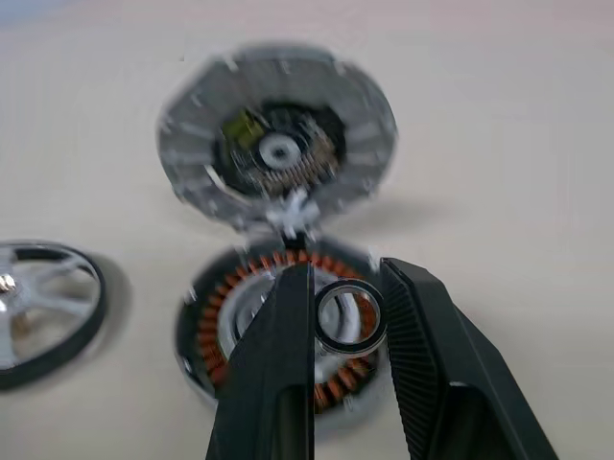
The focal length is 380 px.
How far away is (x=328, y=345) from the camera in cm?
11.3

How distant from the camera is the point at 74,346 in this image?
0.546ft

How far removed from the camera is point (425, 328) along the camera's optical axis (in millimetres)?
67

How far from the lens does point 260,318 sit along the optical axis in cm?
7.4

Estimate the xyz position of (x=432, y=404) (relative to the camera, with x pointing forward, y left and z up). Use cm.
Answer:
(6.2, -2.1, -2.9)

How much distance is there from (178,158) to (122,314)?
0.329 ft

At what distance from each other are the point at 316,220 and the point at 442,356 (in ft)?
0.411

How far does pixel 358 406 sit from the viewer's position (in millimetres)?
133

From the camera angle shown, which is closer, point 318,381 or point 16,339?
point 318,381

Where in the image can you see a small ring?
(349,314)

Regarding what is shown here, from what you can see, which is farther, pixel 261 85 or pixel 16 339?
pixel 16 339

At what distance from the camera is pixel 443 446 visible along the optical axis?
6.5 centimetres

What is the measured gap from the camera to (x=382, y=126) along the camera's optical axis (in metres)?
0.145

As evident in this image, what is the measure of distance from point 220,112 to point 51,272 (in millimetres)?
127

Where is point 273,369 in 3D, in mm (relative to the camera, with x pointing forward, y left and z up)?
(60, 5, -22)

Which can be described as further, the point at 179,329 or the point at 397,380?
the point at 179,329

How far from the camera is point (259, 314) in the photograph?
76 millimetres

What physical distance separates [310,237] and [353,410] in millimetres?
83
